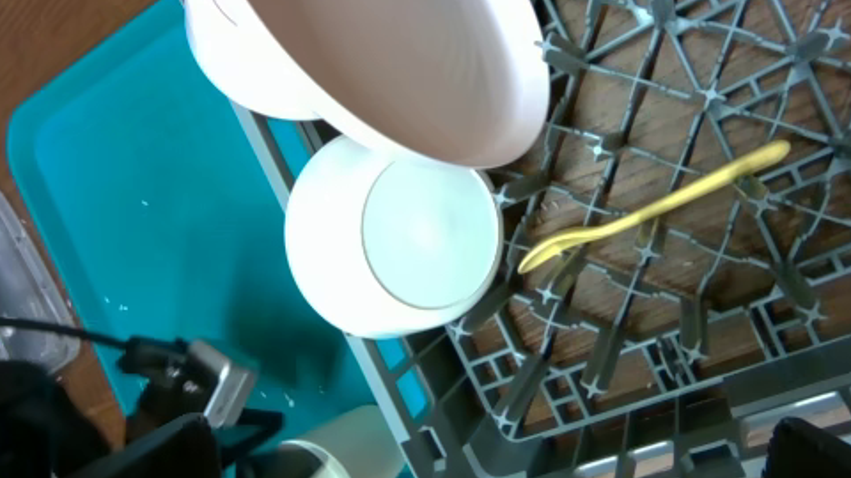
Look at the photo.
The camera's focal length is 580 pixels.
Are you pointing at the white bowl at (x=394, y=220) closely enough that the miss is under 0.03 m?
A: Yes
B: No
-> B
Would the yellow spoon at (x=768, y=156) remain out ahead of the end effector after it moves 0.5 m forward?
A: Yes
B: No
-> B
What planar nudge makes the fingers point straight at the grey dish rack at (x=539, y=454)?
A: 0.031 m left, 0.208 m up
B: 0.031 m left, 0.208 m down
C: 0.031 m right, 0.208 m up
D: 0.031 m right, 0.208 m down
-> D
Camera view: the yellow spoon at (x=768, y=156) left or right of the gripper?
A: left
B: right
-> B
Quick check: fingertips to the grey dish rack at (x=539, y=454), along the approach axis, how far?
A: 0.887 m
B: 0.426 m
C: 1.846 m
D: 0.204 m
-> D
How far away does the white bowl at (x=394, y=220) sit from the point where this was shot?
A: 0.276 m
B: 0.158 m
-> A
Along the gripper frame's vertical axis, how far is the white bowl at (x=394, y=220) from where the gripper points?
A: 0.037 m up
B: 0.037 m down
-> B
